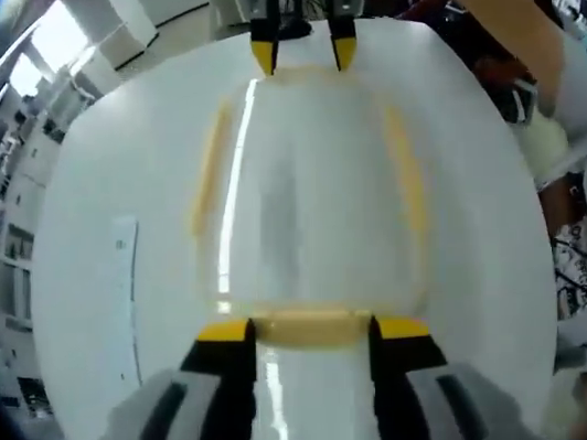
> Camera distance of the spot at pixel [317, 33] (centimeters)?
35.3 cm.
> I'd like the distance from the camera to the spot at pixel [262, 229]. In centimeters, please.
23.7 cm.
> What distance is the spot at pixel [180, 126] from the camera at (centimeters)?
32.1 cm.
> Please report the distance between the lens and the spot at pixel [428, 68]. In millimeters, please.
278 mm.
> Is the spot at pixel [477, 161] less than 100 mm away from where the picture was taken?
No.
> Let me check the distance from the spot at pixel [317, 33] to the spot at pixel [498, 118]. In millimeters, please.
370 mm.
